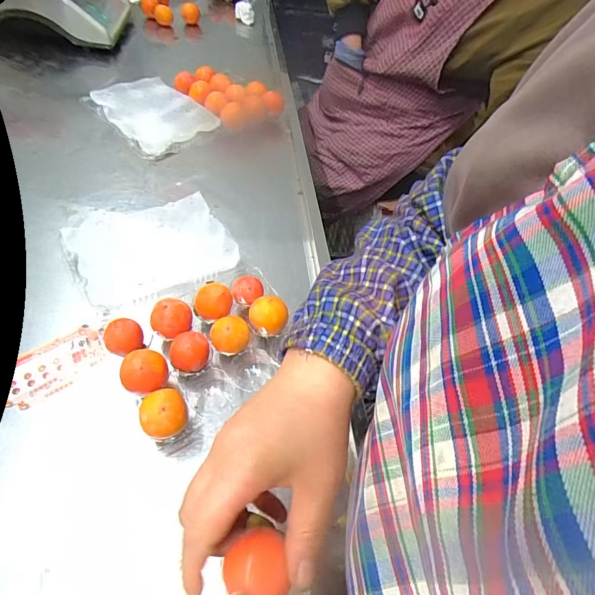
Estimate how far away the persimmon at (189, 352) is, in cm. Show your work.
Endpoints: (189, 331), (189, 373)
Actual size ≈ 4.3 cm
Apparent size = 373 - 331 = 42 px
Focal length ≈ 390 px
Depth = focal length × actual size / apparent size = 390 × 4.3 / 42 = 39.9 cm
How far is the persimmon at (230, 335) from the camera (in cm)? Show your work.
Endpoints: (209, 335), (251, 335)
Actual size ≈ 4.3 cm
Apparent size = 251 - 209 = 42 px
Depth = focal length × actual size / apparent size = 390 × 4.3 / 42 = 39.9 cm
